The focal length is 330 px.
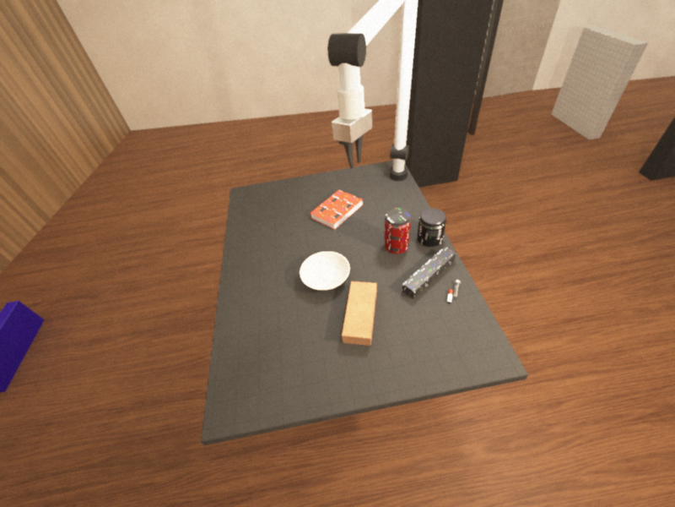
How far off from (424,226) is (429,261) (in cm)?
11.9

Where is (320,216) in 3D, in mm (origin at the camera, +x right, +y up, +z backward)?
(-65, 138, -1233)

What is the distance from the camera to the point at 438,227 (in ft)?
3.42

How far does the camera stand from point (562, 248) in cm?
201.9

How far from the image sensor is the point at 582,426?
1.36 meters

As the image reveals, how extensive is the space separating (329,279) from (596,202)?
224.1 cm

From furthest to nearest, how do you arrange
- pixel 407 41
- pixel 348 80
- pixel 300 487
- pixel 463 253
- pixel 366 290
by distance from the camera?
pixel 463 253
pixel 300 487
pixel 407 41
pixel 366 290
pixel 348 80

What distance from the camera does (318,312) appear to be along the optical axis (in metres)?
0.97

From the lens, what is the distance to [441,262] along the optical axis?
1.01 m

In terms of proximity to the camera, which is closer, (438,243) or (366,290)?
(366,290)

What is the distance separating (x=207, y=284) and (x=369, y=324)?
1.52 m

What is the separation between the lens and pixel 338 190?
1.34m

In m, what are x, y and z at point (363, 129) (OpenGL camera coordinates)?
(0.060, 0.288, -0.766)

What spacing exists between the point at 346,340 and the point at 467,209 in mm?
1817

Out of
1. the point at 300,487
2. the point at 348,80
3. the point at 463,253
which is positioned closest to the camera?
the point at 348,80

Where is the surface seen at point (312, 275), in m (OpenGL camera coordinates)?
(-0.080, -0.072, -1.060)

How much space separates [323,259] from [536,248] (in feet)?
5.25

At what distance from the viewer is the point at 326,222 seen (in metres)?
1.23

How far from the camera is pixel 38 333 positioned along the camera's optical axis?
195.4 centimetres

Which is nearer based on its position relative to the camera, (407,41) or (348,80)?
(348,80)

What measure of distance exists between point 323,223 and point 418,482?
107.2cm

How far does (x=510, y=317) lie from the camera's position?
68.19 inches
